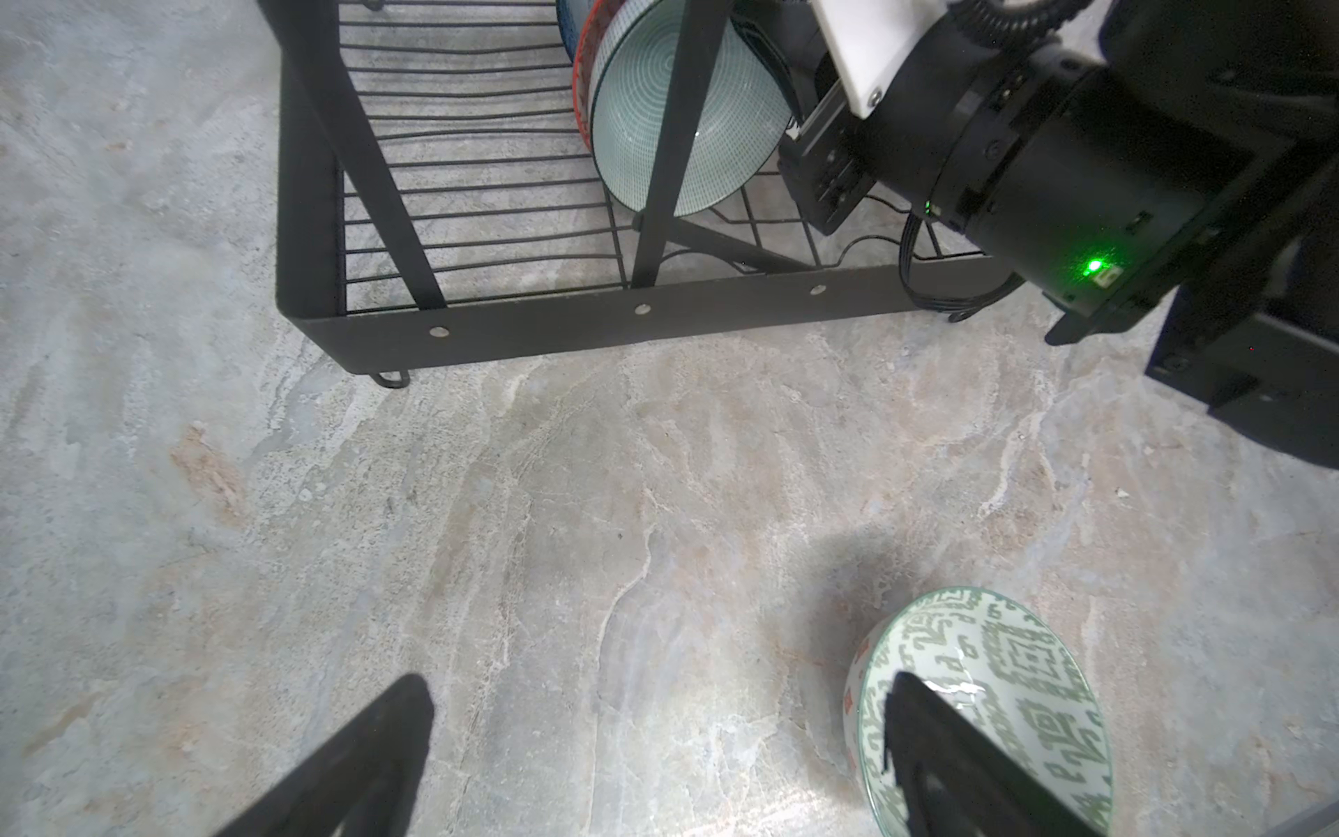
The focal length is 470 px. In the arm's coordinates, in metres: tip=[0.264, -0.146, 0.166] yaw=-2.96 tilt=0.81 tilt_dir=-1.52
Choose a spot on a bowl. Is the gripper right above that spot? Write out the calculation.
Bowl: pixel (964, 637)
Where the gripper would land: (613, 641)
Gap right in the picture: about 0.182 m
Gap up in the picture: about 0.000 m
Picture right, in the arm's axes = (cos(yaw), sin(yaw)) = (cos(-2.96), sin(-2.96)) = (-0.984, -0.181)
Picture up, in the arm's axes = (-sin(yaw), cos(yaw)) = (0.181, -0.984)
Move = gap right * picture right + gap up * picture up = 0.182 * (-0.984, -0.181) + 0.000 * (0.181, -0.984) = (-0.179, -0.033) m
Goal = tip + move = (0.264, -0.146) + (-0.179, -0.033) = (0.085, -0.179) m
Length of the move = sqrt((-0.179)^2 + (-0.033)^2) = 0.182 m
Lined up (within 0.02 m)? 0.182 >= 0.02, so no
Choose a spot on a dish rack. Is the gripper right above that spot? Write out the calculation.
Dish rack: pixel (462, 248)
Where the gripper would land: (613, 641)
Gap right in the picture: about -0.098 m
Gap up in the picture: about 0.211 m
Picture right, in the arm's axes = (cos(yaw), sin(yaw)) = (cos(-2.96), sin(-2.96)) = (-0.984, -0.181)
Picture up, in the arm's axes = (-sin(yaw), cos(yaw)) = (0.181, -0.984)
Move = gap right * picture right + gap up * picture up = -0.098 * (-0.984, -0.181) + 0.211 * (0.181, -0.984) = (0.135, -0.190) m
Goal = tip + move = (0.264, -0.146) + (0.135, -0.190) = (0.399, -0.336) m
Length of the move = sqrt(0.135^2 + (-0.190)^2) = 0.233 m
Lined up (within 0.02 m)? 0.233 >= 0.02, so no
